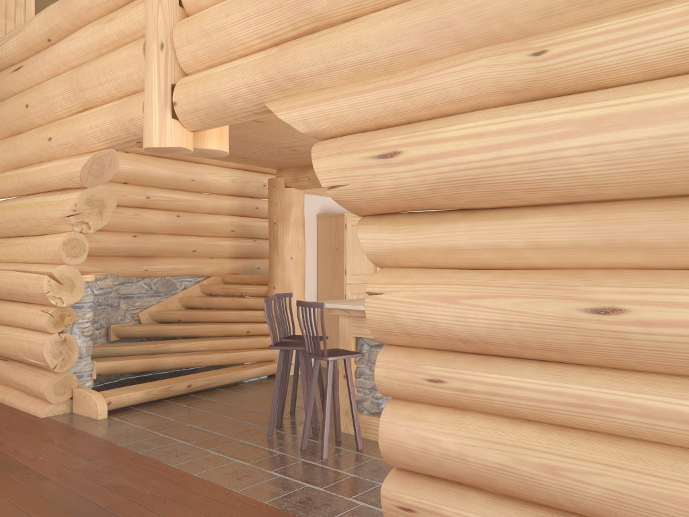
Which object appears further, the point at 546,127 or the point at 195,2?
the point at 195,2

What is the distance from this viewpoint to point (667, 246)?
2.54m

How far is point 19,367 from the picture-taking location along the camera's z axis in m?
6.96

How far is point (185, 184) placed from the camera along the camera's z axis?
29.5 feet

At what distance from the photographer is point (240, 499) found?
417cm

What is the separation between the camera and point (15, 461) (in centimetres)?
495

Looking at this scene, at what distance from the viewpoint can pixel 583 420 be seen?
2.70 metres

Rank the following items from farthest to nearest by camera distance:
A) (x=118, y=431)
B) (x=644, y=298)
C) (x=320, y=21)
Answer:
(x=118, y=431) → (x=320, y=21) → (x=644, y=298)

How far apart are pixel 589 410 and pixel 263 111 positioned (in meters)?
2.95

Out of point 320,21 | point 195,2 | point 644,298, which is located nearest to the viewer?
point 644,298

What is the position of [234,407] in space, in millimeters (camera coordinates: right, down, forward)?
(-1252, 1697, 6793)

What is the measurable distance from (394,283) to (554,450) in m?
1.18

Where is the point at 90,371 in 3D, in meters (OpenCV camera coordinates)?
(-2.87, 1.28, 6.75)

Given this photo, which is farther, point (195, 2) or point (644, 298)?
point (195, 2)

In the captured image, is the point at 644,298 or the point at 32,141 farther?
the point at 32,141

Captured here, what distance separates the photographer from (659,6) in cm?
256

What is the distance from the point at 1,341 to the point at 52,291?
1355 millimetres

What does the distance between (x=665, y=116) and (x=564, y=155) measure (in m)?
0.43

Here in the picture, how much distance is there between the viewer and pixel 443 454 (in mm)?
3113

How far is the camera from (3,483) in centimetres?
447

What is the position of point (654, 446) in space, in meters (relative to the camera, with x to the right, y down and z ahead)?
(1.33, 0.81, 2.57)

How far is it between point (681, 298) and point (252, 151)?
5.80 metres

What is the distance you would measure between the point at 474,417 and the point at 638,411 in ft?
2.70
